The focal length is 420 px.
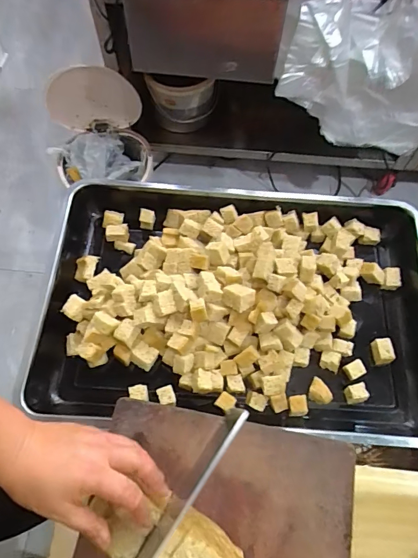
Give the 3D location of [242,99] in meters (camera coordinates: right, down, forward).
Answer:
(0.108, -0.580, 1.350)

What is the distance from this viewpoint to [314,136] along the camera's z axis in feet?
4.275

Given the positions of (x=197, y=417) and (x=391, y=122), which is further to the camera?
(x=391, y=122)

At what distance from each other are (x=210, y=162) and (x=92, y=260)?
97.0 centimetres

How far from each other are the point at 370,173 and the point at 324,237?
0.902 metres

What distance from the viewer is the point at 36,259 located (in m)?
1.424

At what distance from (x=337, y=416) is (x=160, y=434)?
10.63 inches

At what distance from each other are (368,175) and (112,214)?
1.096 metres

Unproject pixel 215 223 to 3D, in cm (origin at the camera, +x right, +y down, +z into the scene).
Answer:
(1.2, -9.3, 69.7)

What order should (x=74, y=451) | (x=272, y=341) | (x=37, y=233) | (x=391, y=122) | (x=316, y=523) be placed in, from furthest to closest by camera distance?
(x=37, y=233) > (x=391, y=122) > (x=272, y=341) > (x=316, y=523) > (x=74, y=451)

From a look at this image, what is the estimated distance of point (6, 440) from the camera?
1.237 ft

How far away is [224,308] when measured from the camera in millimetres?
613

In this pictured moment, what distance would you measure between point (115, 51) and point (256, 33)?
421 mm

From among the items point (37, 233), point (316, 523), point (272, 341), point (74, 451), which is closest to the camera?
point (74, 451)

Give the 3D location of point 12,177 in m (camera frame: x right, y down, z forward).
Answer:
(-0.765, -0.396, 1.642)

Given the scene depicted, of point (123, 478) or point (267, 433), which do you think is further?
point (267, 433)

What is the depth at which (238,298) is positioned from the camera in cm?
59.6

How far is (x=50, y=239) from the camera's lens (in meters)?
1.413

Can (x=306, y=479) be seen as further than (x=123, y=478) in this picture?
Yes

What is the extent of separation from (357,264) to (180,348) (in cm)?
33.0

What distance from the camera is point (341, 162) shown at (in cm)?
142.6

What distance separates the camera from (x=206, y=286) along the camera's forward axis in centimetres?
59.7

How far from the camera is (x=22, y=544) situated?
110.6 centimetres
